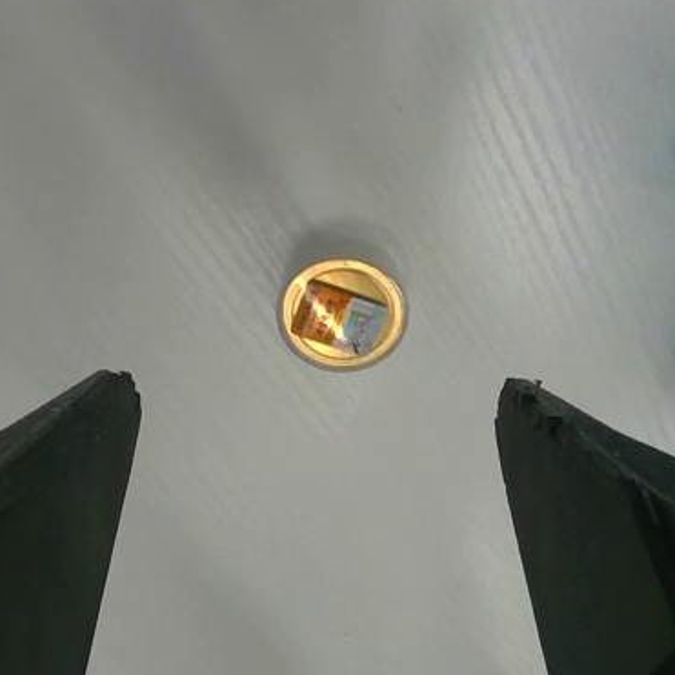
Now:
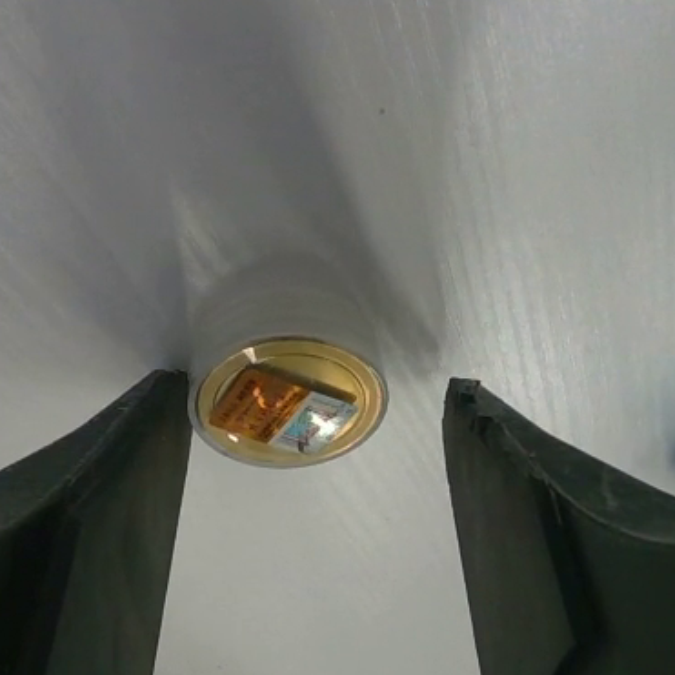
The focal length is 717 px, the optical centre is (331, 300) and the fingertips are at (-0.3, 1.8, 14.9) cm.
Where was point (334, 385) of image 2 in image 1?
[370, 292]
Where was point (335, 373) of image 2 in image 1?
[370, 283]
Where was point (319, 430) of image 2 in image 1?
[364, 331]
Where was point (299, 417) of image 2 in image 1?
[348, 320]
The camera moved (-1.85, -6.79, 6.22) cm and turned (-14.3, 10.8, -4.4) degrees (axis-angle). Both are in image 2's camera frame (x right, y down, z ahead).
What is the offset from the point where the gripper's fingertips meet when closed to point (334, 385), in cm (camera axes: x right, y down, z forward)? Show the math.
Same point in image 1: (370, 292)
Lens distortion: small
Without the rotation = (370, 292) rotated by (14.3, -10.8, 4.4) degrees = (240, 105)
Shift in y = 105 - 385 = -280 px
Pixels from centre = 105 - 300 = -195 px
Depth = (focal length * move down - pixels from centre * move ahead) / shift = (717 * (-6.79) - (-195) * 6.22) / (-280) = (-4868.43 - (-1212.9)) / (-280) = -3655.53 / (-280) = 13.1 cm
Right of the camera = (x - centre x) * depth / focal length = (334 - 331) * 13.1 / 717 = 0.1 cm
Down from the camera = (y - centre y) * depth / focal length = (385 - 300) * 13.1 / 717 = 1.6 cm
From the fingertips = (right, down, depth) - fingertips = (0.1, 1.6, 13.1) - (-0.3, 1.8, 14.9) = (0.4, -0.2, -1.8) cm
Is that point where the fingertips would close? maybe
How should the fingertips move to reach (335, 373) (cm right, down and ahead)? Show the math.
Same point in image 1: (370, 283)
Lens distortion: small
Without the rotation = (370, 283) rotated by (14.3, -10.8, 4.4) degrees = (241, 96)
Shift in y = 96 - 373 = -277 px
Pixels from centre = 96 - 300 = -204 px
Depth = (focal length * move down - pixels from centre * move ahead) / shift = (717 * (-6.79) - (-204) * 6.22) / (-277) = (-4868.43 - (-1268.88)) / (-277) = -3599.55 / (-277) = 13.0 cm
Right of the camera = (x - centre x) * depth / focal length = (335 - 331) * 13.0 / 717 = 0.1 cm
Down from the camera = (y - centre y) * depth / focal length = (373 - 300) * 13.0 / 717 = 1.3 cm
From the fingertips = (right, down, depth) - fingertips = (0.1, 1.3, 13.0) - (-0.3, 1.8, 14.9) = (0.4, -0.5, -1.9) cm
Is that point where the fingertips would close? no
